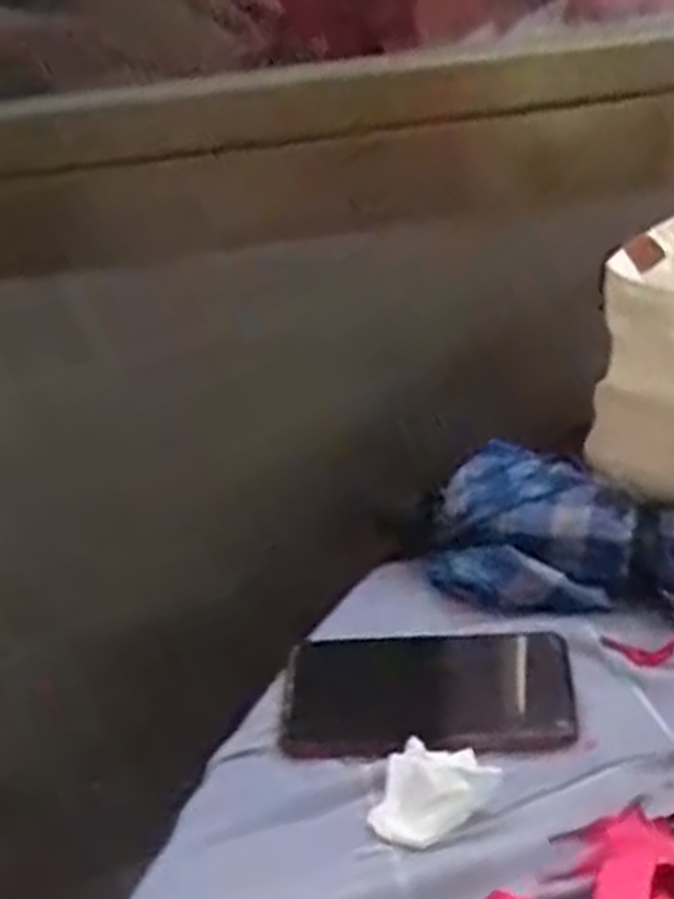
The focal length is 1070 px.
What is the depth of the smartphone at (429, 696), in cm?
61.6
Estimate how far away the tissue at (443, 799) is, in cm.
55.1
